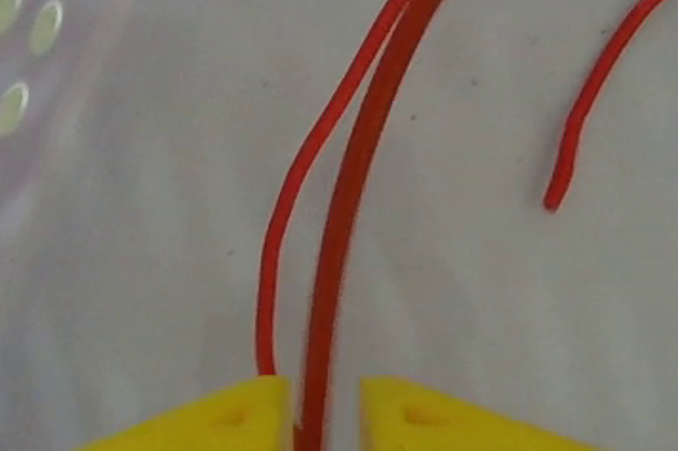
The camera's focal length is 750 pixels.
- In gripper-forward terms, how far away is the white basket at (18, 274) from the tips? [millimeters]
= 46
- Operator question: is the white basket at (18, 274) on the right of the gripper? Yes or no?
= no
